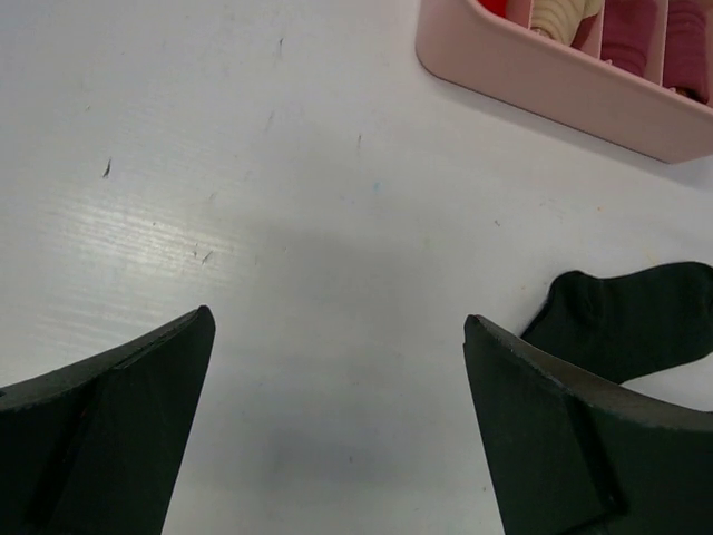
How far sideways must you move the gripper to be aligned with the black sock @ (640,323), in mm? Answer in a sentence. The side offset from the fingertips to the black sock @ (640,323) works out to 251 mm to the right.
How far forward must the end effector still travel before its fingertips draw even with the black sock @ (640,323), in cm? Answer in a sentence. The gripper's remaining advance to be level with the black sock @ (640,323) is 12.4 cm.
